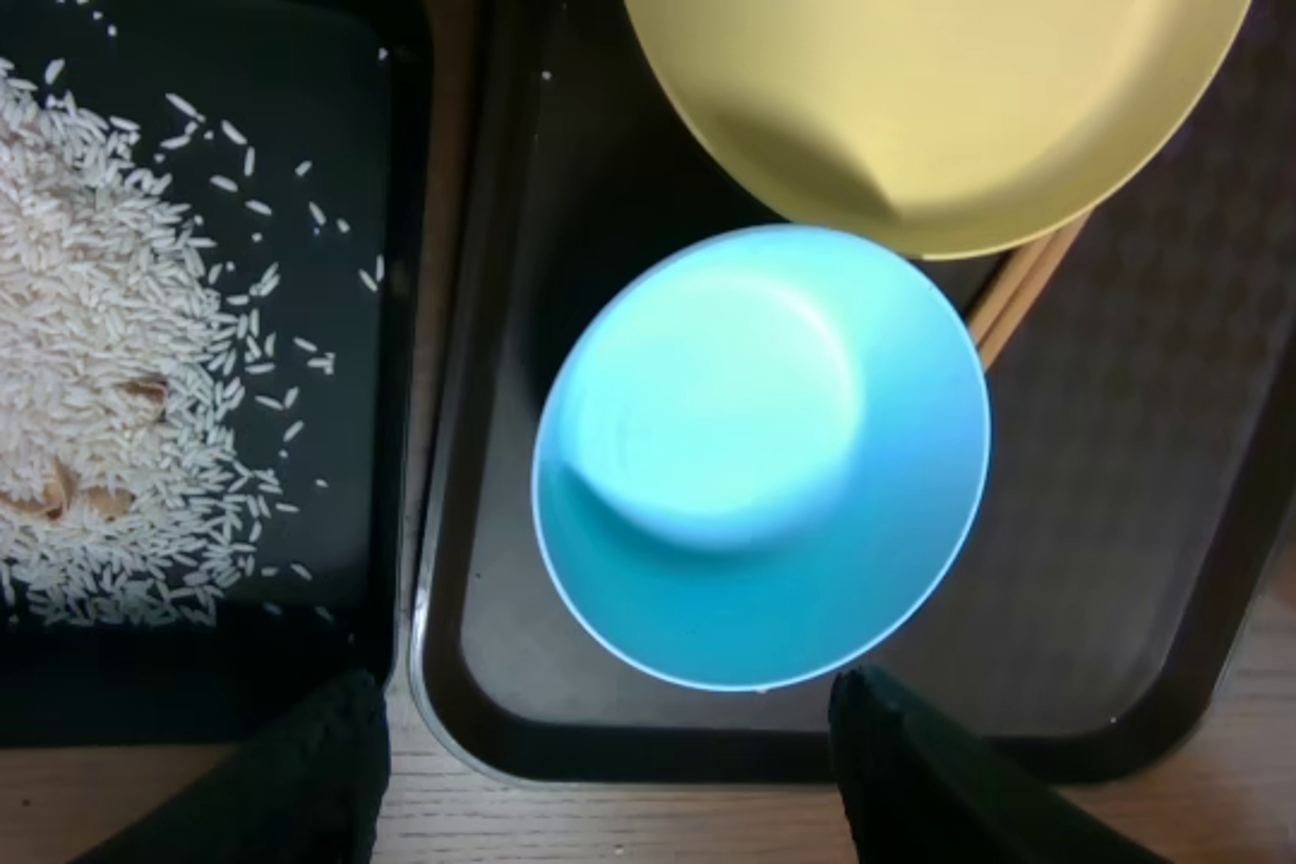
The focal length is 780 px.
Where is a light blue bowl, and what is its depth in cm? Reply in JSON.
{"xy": [766, 428], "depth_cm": 23.7}
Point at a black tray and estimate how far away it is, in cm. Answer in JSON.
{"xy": [1165, 375], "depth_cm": 26.6}
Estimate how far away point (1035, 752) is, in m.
0.30
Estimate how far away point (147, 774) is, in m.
0.23
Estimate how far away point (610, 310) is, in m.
0.17
